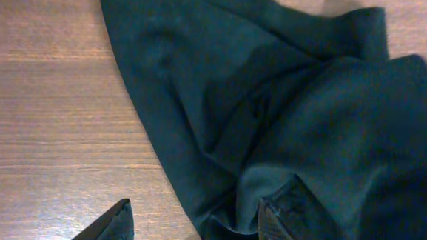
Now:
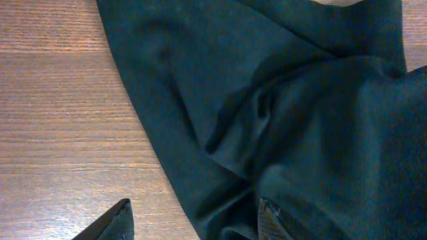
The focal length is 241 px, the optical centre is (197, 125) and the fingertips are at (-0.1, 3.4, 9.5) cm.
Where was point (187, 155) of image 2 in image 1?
[186, 156]
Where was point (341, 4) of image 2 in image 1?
[329, 15]
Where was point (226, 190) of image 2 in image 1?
[222, 189]
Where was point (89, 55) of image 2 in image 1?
[95, 63]
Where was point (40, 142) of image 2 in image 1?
[48, 144]
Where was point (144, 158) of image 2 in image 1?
[146, 160]
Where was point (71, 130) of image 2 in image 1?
[77, 133]
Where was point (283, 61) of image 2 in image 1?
[276, 68]
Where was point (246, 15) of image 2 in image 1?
[241, 25]
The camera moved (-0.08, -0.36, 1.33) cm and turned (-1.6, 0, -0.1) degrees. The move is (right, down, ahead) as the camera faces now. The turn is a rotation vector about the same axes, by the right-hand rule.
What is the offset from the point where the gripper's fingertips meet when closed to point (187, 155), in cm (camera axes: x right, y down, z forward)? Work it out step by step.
In image 1: (186, 156)
Lens distortion: small
With the camera's turn undone = (186, 156) rotated by (1.6, 0, 0.1) degrees = (186, 149)
Disparity in y = 149 - 155 = -6 px, too small to triangulate
Depth by eye ≈ 22.0 cm
Right of the camera = (x - centre x) · depth / focal length = (187 - 197) · 22.0 / 241 = -0.9 cm
Down from the camera = (y - centre y) · depth / focal length = (155 - 125) · 22.0 / 241 = 2.7 cm
From the fingertips = (right, down, depth) - fingertips = (-0.9, 2.7, 22.0) - (-0.1, 3.4, 9.5) = (-0.8, -0.7, 12.5) cm
Between the fingers? no
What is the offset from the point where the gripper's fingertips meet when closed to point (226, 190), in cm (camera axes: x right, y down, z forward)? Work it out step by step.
In image 1: (222, 189)
Lens distortion: small
With the camera's turn undone = (222, 189) rotated by (1.6, 0, 0.1) degrees = (222, 182)
Disparity in y = 182 - 190 = -8 px, too small to triangulate
Depth by eye ≈ 22.8 cm
Right of the camera = (x - centre x) · depth / focal length = (226 - 197) · 22.8 / 241 = 2.7 cm
Down from the camera = (y - centre y) · depth / focal length = (190 - 125) · 22.8 / 241 = 6.1 cm
From the fingertips = (right, down, depth) - fingertips = (2.7, 6.1, 22.8) - (-0.1, 3.4, 9.5) = (2.8, 2.7, 13.3) cm
Between the fingers? no
